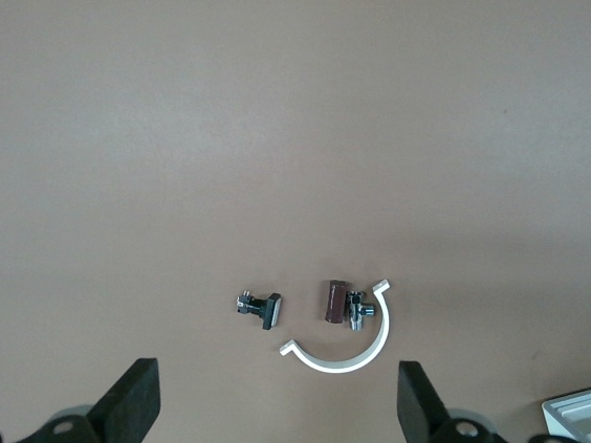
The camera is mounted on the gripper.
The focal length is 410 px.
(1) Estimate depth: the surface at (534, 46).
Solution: about 57.6 cm
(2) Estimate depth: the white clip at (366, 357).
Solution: about 61.8 cm
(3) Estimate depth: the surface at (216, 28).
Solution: about 59.4 cm
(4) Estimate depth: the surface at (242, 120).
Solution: about 60.7 cm
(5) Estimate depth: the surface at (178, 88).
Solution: about 60.6 cm
